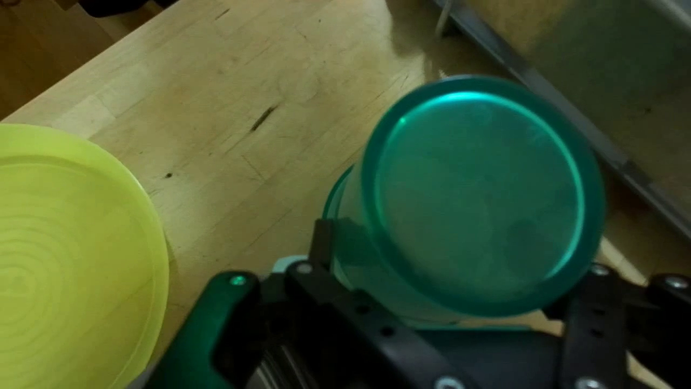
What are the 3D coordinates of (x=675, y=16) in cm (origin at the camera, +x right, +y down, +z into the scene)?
(12.0, -6.6, 14.6)

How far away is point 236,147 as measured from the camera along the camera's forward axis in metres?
0.247

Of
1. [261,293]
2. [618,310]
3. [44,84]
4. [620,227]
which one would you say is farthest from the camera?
[44,84]

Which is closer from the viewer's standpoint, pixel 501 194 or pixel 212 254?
pixel 501 194

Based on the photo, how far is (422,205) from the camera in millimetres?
103

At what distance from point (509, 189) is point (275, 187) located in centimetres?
16.5

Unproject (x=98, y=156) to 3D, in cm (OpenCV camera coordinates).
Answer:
(-14.1, -2.2, 22.4)

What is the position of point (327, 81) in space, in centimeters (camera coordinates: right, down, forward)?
(-1.4, -7.6, 26.3)

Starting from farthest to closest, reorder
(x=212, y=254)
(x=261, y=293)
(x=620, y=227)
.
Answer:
1. (x=620, y=227)
2. (x=212, y=254)
3. (x=261, y=293)

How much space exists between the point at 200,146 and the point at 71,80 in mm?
93

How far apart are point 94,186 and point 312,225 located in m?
0.130

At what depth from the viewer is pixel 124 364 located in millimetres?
213

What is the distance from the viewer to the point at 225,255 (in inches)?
9.12

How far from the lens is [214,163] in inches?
9.62

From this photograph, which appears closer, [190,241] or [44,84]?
[190,241]

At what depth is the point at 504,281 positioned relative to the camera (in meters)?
0.098

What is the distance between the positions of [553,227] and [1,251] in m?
0.276

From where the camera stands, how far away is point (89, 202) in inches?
9.11

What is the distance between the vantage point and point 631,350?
0.379ft

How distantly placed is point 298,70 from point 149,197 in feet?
0.403

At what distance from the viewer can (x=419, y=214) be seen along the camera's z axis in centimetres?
10.2

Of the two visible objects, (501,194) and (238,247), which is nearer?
(501,194)
